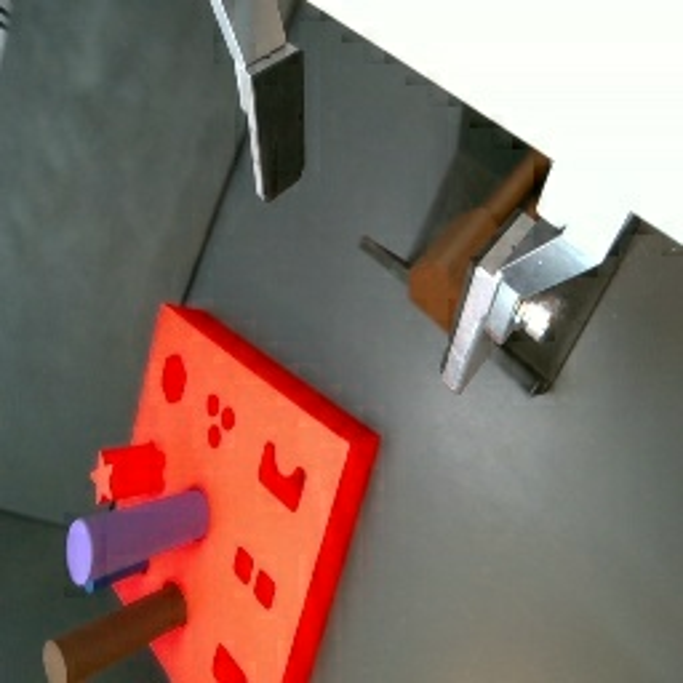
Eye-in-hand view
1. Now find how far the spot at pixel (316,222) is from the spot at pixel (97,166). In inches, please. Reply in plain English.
About 8.7 inches.
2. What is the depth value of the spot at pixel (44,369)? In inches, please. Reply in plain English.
Approximately 17.9 inches.
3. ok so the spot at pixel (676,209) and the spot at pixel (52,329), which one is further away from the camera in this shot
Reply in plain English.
Looks like the spot at pixel (52,329).
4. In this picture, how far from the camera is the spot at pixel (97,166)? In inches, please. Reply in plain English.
Roughly 15.9 inches from the viewpoint.
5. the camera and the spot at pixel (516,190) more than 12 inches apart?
no
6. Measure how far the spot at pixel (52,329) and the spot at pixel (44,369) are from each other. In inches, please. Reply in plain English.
About 1.5 inches.
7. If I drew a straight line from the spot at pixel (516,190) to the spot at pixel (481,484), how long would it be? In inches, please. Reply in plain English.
Straight line: 5.8 inches.
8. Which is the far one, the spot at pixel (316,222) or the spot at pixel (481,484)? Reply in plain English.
The farther one is the spot at pixel (316,222).
